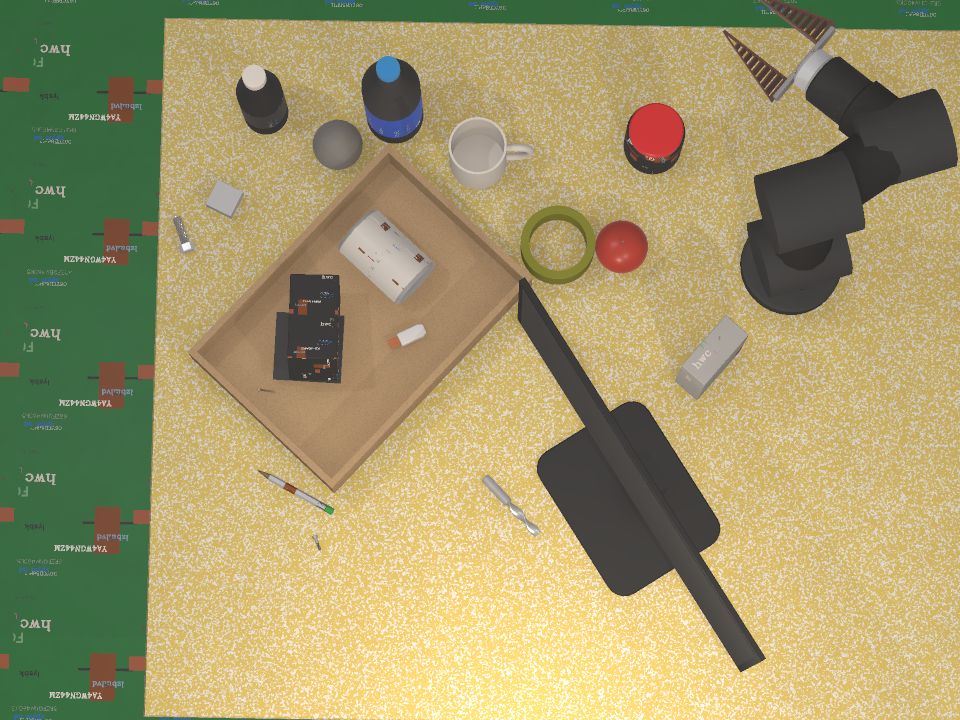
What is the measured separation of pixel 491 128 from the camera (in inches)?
175.78

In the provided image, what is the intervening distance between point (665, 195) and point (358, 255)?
1.384 feet

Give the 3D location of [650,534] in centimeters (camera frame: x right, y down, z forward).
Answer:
(22.4, 22.9, 445.8)

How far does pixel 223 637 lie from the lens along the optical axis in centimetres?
445.3

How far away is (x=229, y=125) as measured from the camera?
4540mm

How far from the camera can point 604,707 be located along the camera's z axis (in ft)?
14.56

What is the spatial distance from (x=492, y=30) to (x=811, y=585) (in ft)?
2.80

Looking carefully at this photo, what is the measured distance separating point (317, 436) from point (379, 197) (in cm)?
33.0

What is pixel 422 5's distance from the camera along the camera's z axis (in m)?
5.46

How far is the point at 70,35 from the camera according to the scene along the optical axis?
5.46 metres

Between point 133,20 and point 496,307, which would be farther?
point 133,20

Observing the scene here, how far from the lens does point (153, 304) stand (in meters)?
5.40

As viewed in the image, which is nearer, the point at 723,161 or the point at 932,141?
the point at 932,141

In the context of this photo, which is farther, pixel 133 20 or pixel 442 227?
pixel 133 20

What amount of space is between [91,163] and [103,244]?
0.13m

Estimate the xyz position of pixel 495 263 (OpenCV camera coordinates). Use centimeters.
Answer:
(2.1, -12.8, 451.2)

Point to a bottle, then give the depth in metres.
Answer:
(392, 100), 4.323 metres

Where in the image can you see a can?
(386, 256)

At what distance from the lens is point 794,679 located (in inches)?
174.90
